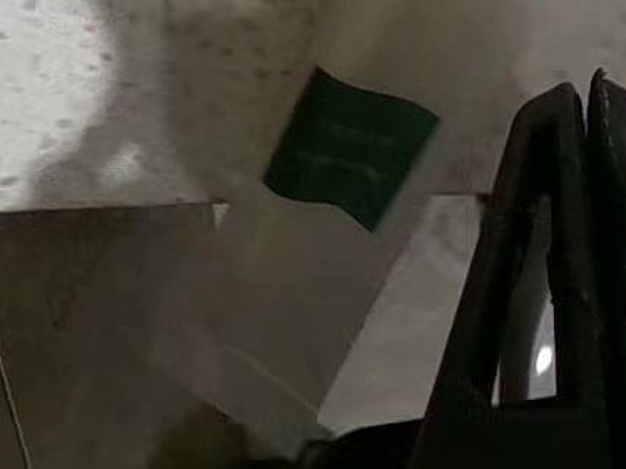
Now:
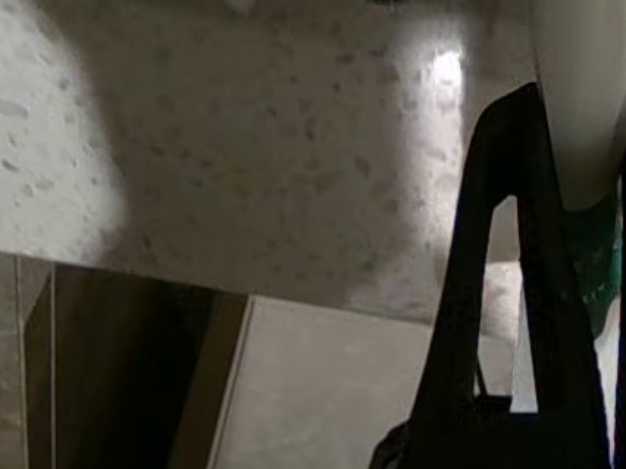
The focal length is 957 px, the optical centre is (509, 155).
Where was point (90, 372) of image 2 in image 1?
out of view
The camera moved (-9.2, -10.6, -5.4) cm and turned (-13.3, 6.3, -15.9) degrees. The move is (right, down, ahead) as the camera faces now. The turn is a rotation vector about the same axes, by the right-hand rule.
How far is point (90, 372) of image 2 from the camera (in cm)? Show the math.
Match in image 1: out of view, so can't triangulate
Depth: about 88.3 cm
